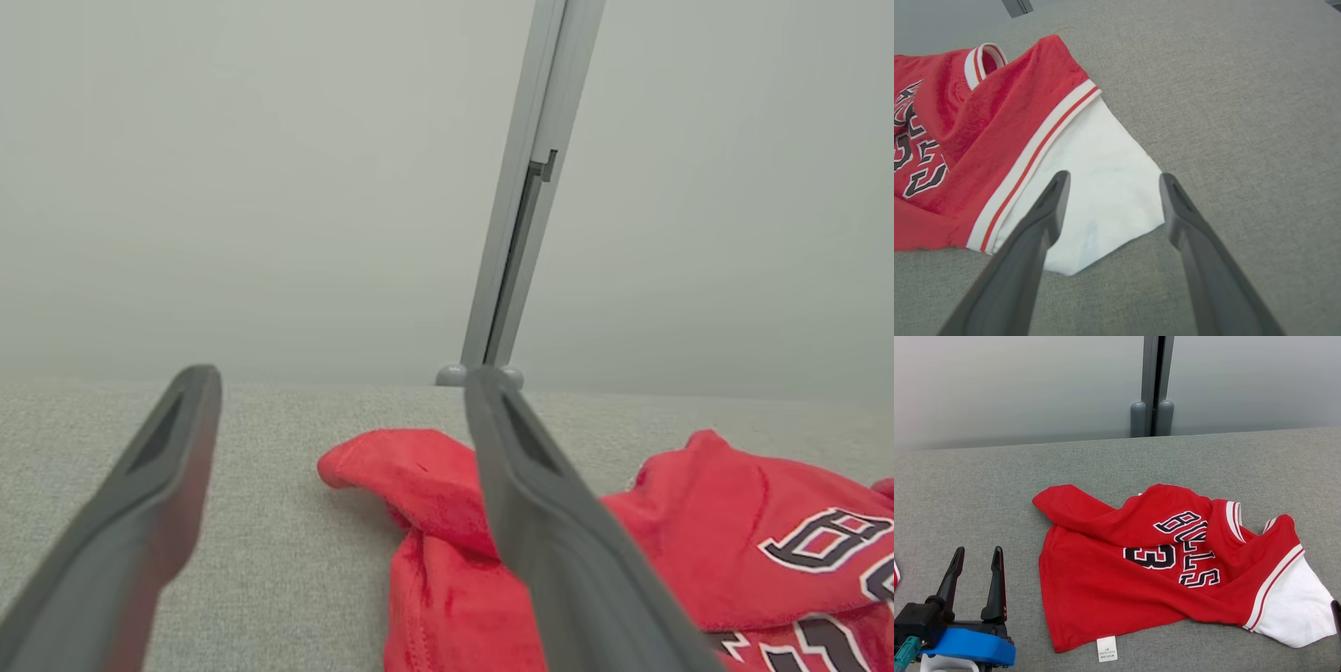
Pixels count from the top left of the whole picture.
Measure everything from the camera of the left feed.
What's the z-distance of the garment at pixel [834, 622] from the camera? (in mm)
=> I'd say 296 millimeters.
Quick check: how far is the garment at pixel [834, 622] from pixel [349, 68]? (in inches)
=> ~22.3 inches
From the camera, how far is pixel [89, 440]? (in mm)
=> Its depth is about 341 millimeters.
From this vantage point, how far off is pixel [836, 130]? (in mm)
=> Estimated at 766 millimeters.
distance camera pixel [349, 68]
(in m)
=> The depth is 0.624 meters.
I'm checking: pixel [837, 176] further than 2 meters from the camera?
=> Nope.
